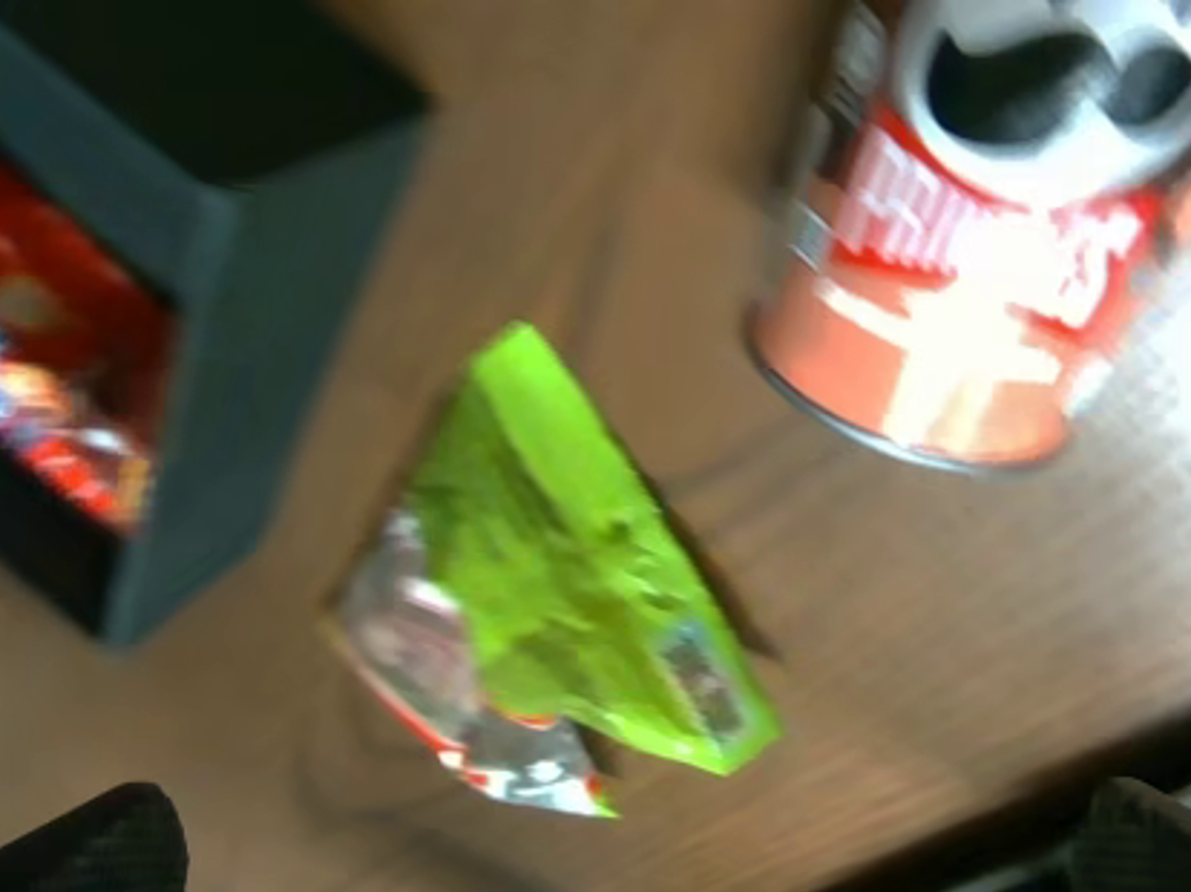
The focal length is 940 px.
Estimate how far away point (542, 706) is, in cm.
26.7
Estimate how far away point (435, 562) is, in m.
0.279
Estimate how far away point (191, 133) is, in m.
0.189
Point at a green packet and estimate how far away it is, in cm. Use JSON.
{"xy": [608, 651], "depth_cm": 26.1}
